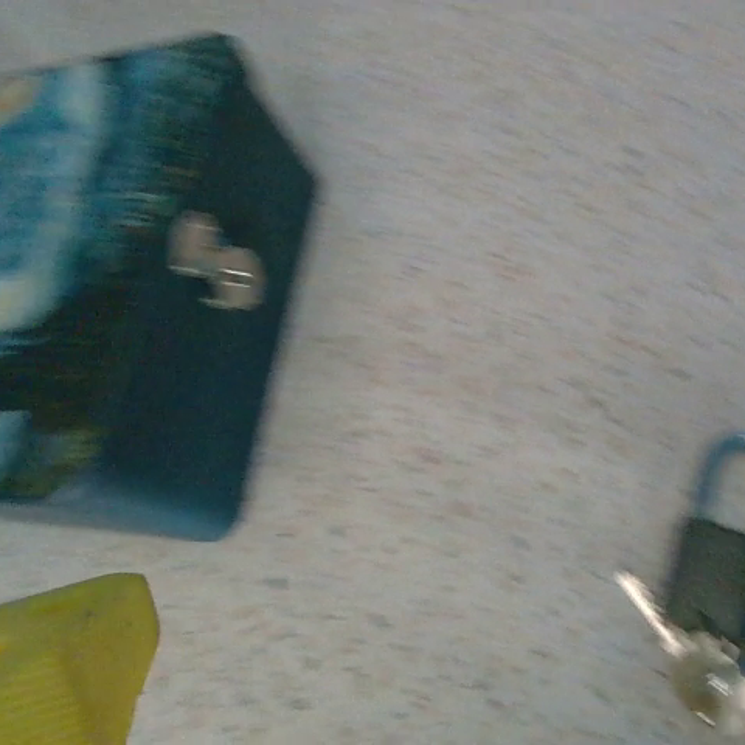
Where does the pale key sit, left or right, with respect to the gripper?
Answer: Right.
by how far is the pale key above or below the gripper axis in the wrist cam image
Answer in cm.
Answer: 7.1cm down.
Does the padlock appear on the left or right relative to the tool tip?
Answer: Right.
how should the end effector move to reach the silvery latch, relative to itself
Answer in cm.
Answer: 7.9cm left, 1.7cm up, 12.9cm forward.
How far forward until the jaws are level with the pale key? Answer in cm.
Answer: About 4.1cm.
